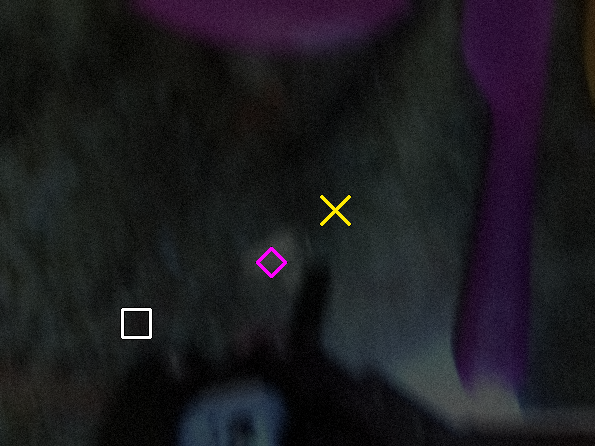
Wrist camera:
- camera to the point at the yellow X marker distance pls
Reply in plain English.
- Looks like 16.7 centimeters.
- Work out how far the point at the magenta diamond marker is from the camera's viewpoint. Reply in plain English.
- Depth: 17.5 centimeters.
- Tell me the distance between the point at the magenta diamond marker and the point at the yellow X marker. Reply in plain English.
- That's roughly 2.5 centimeters.
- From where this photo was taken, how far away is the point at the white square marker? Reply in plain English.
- That's 18.5 centimeters.
